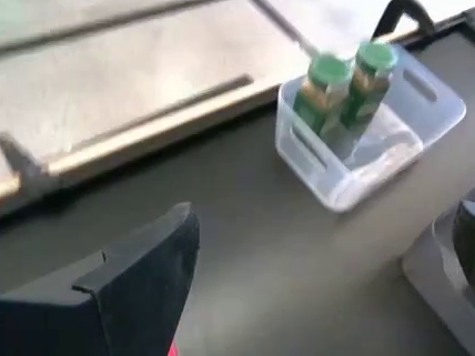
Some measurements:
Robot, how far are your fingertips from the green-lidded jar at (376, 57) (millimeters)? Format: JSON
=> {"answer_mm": 343}
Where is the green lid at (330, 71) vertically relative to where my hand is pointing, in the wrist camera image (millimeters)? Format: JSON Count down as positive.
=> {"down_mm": -13}
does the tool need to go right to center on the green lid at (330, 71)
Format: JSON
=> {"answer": true}
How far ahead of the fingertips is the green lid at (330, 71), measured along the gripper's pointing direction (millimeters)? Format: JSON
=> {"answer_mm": 300}
